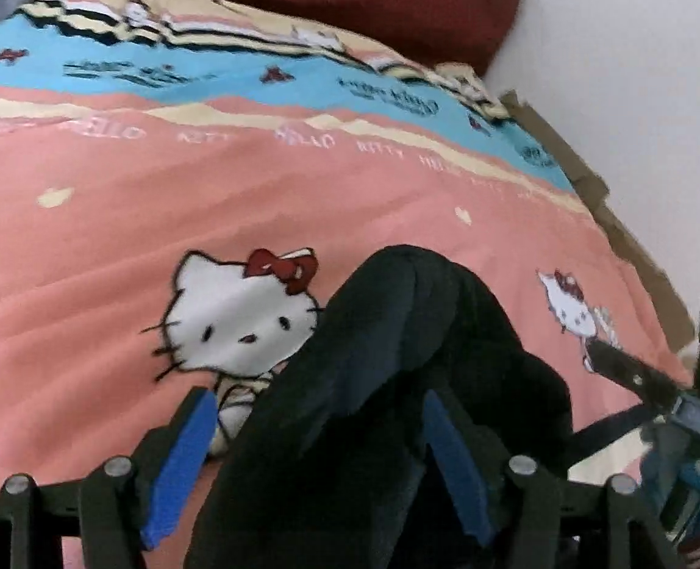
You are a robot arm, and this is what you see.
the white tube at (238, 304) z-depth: No white tube in this image
